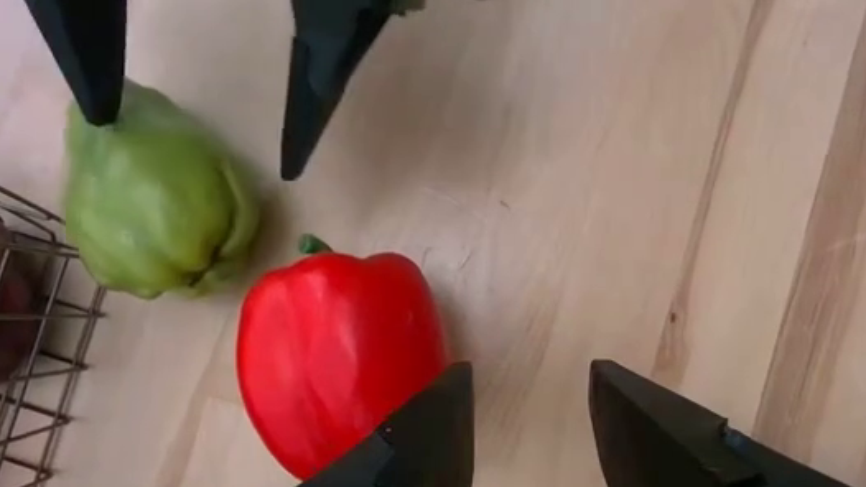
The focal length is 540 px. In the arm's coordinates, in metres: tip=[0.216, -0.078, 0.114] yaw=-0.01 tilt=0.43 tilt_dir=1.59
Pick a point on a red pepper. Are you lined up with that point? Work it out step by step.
Red pepper: at (339, 344)
Where the gripper would land: (506, 364)
Gap right in the picture ≈ -0.056 m
Gap up in the picture ≈ 0.009 m
Picture right, in the arm's axes = (cos(yaw), sin(yaw)) = (cos(-0.01), sin(-0.01)) = (1.000, -0.010)
Picture up, in the arm's axes = (-sin(yaw), cos(yaw)) = (0.010, 1.000)
Move = gap right · picture right + gap up · picture up = -0.056 · (1.000, -0.010) + 0.009 · (0.010, 1.000) = (-0.056, 0.010) m
New position = tip + move = (0.216, -0.078) + (-0.056, 0.010) = (0.160, -0.068) m
Length of the move = √((-0.056)² + 0.010²) = 0.057 m
Lined up (within 0.02 m)? 0.057 ≥ 0.02, so no
